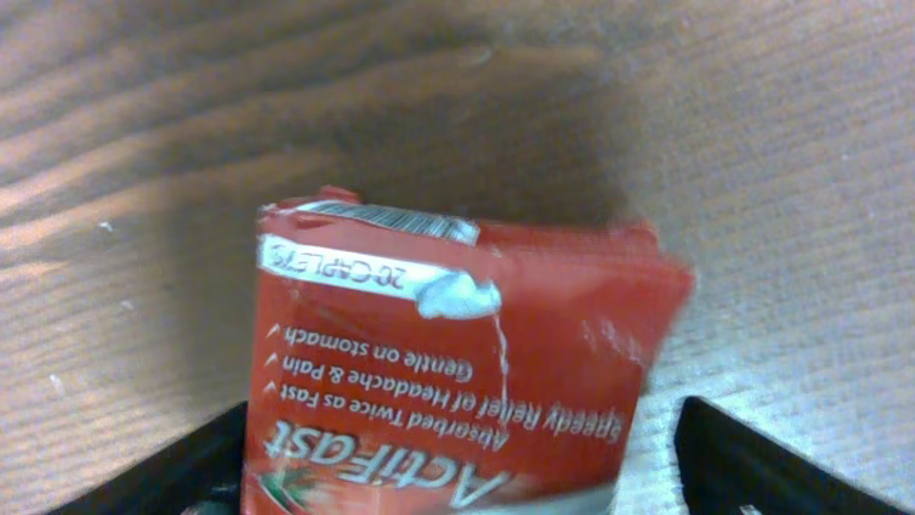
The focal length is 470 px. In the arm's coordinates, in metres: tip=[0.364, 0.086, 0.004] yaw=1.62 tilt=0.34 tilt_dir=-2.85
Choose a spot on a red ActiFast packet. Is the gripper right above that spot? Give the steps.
Red ActiFast packet: pixel (458, 358)
Spot straight below the gripper: (457, 422)
Error right in the picture ≈ 0.002 m
Error up in the picture ≈ 0.022 m
Picture right, in the arm's axes = (cos(yaw), sin(yaw)) = (cos(1.62), sin(1.62)) = (-0.049, 0.999)
Picture up, in the arm's axes = (-sin(yaw), cos(yaw)) = (-0.999, -0.049)
Move = error right * picture right + error up * picture up = 0.002 * (-0.049, 0.999) + 0.022 * (-0.999, -0.049) = (-0.022, 0.001) m
Goal = tip + move = (0.364, 0.086) + (-0.022, 0.001) = (0.342, 0.087) m
Distance to move = sqrt((-0.022)^2 + 0.001^2) = 0.022 m
Lined up (within 0.02 m)? 0.022 >= 0.02, so no
